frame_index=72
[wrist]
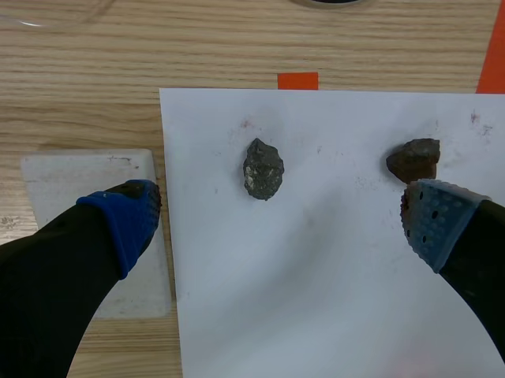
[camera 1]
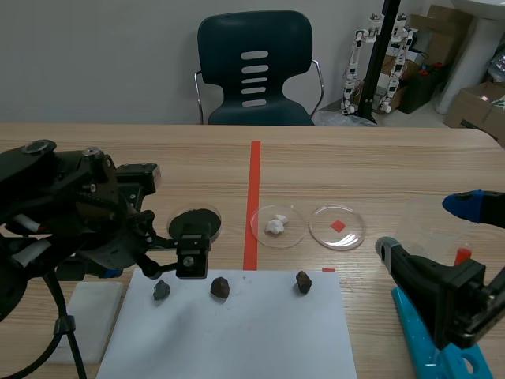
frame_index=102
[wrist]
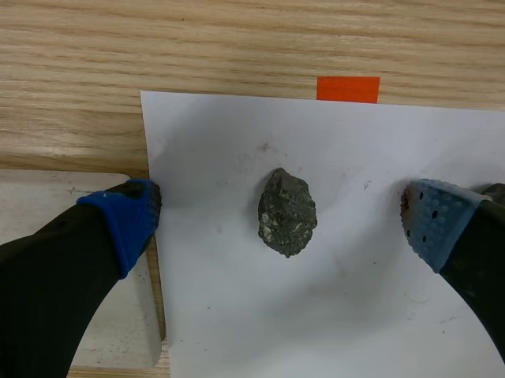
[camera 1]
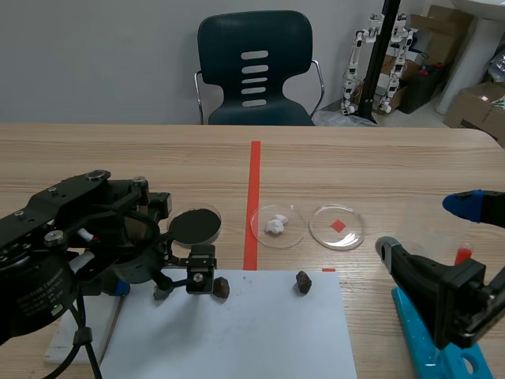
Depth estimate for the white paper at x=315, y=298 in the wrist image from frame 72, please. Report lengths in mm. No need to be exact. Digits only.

199

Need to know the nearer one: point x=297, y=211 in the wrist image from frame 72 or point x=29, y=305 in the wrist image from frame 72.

point x=29, y=305 in the wrist image from frame 72

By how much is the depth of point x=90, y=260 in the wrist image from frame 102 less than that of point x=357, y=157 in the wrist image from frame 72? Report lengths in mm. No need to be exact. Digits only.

88

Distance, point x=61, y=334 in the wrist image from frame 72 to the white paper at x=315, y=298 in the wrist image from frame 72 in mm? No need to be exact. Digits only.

157

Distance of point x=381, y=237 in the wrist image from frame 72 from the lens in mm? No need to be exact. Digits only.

185

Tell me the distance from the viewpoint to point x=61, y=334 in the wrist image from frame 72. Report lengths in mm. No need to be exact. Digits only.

70

